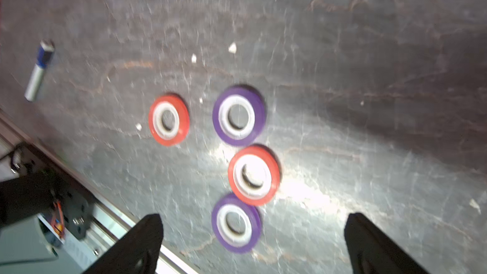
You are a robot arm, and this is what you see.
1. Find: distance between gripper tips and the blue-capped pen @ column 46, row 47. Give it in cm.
About 41.9 centimeters
